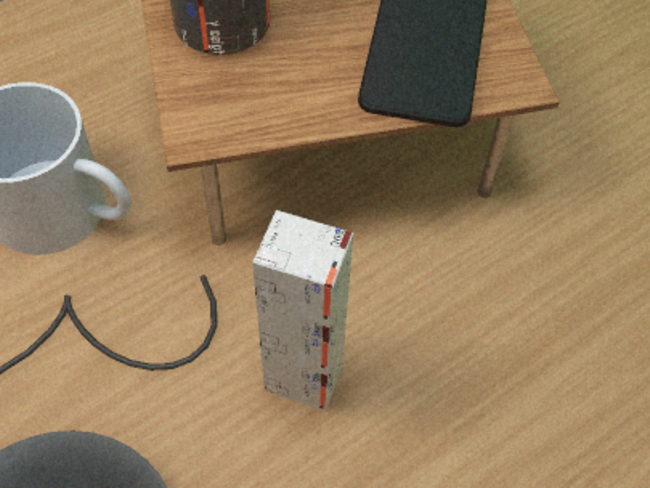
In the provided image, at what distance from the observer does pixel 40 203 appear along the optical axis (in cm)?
63.5

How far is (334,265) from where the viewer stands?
48.4cm

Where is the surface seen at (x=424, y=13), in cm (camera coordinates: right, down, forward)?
(7.2, -16.7, 64.5)

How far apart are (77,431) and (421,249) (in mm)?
282

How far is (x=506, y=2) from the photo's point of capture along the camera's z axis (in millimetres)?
665

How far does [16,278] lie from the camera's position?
677mm

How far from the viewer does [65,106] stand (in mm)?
659

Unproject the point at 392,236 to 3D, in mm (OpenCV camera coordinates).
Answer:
(53, -6, 703)

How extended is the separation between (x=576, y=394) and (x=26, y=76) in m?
0.527

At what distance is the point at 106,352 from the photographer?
642 millimetres

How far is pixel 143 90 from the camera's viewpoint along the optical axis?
2.549 feet

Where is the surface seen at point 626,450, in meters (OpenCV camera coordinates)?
(0.205, 0.140, 0.616)

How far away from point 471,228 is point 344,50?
0.177 meters

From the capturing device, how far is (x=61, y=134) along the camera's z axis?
69.7 cm

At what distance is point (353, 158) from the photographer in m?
0.743

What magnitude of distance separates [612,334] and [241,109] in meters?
0.315
